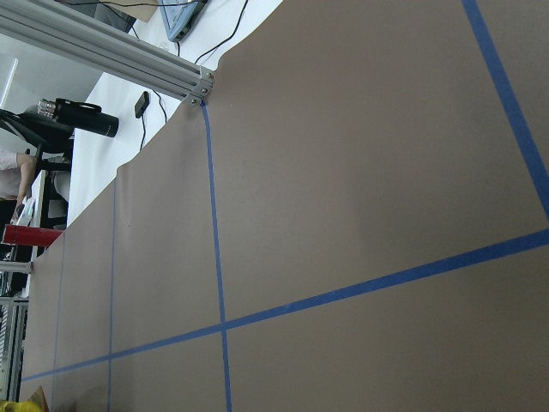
> How far is the surface at [304, 51] from me, looking through this camera, in mm?
490
> Is the surface at [176, 267] nearer to the camera than the surface at [153, 106], or the other way round?
surface at [176, 267]
> Report the depth value at the surface at [360, 119]. (Unit: mm)
406
> At what distance from the camera does the surface at [303, 140] appear, in mm?
466
> How far is the surface at [360, 119] from the surface at [153, 106], in mm?
839
> distance camera the surface at [341, 122]
(Unit: mm)
424
> Tell me the distance between the camera and the surface at [454, 74]. (Unit: mm)
337
